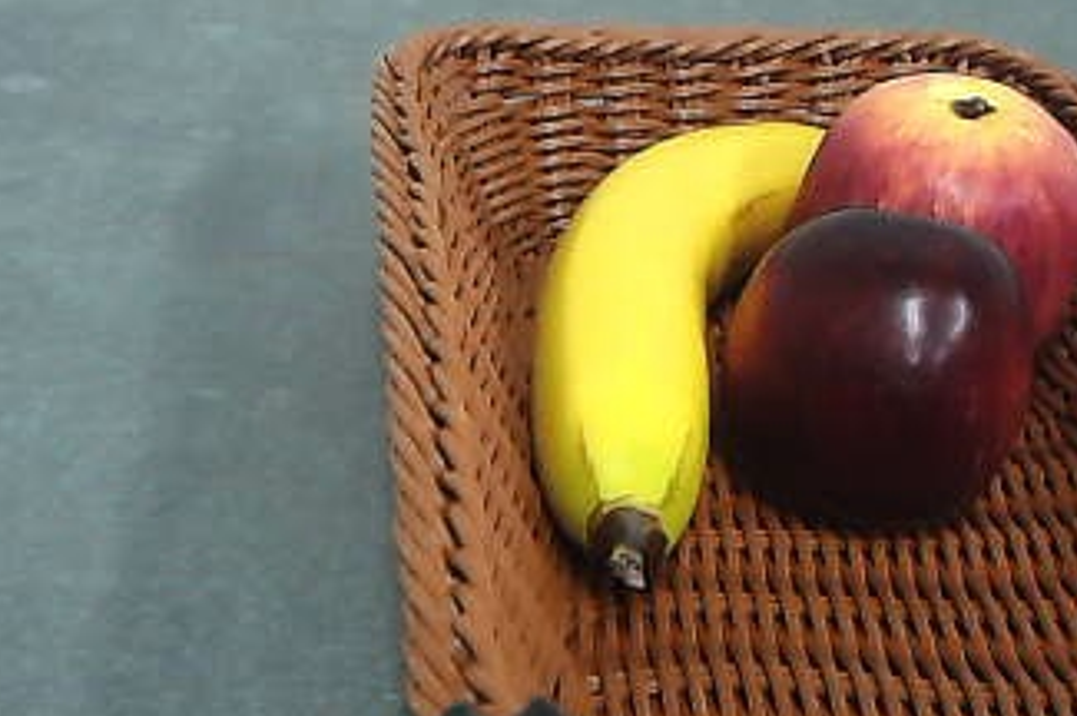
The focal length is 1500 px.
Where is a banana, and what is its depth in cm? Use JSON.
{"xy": [680, 220], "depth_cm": 35.4}
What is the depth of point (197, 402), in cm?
36.9
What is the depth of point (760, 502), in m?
0.328
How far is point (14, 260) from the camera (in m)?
0.423
